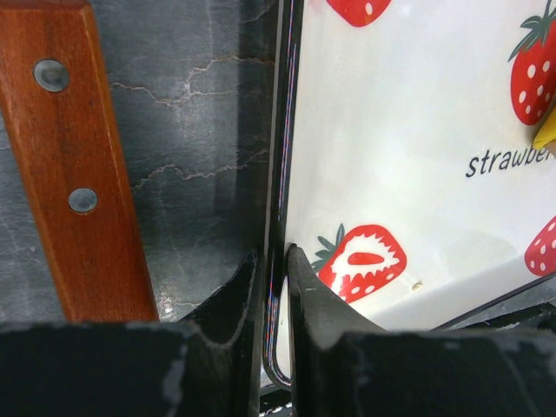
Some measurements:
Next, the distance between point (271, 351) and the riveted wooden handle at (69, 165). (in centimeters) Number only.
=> 11.5
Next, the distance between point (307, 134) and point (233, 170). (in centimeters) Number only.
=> 3.0
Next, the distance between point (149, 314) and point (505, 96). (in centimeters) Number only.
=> 18.7
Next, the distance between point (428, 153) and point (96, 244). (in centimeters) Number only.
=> 14.4
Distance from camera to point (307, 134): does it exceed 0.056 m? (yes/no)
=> yes
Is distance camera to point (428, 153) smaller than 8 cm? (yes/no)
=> no
